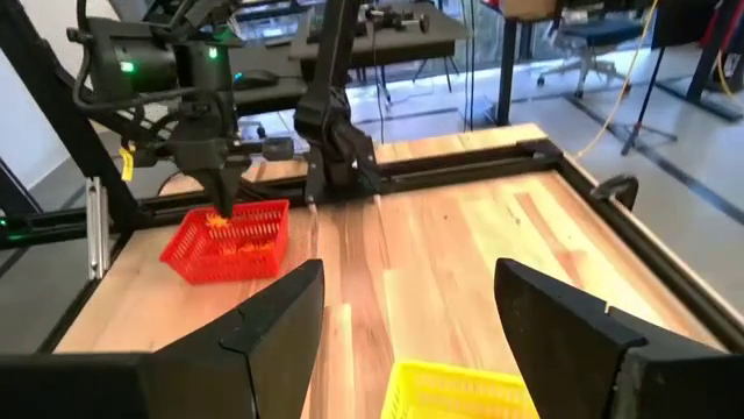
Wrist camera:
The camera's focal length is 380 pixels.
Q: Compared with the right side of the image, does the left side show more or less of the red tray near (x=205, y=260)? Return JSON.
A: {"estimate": "more"}
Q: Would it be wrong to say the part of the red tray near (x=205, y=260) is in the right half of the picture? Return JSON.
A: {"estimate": "yes"}
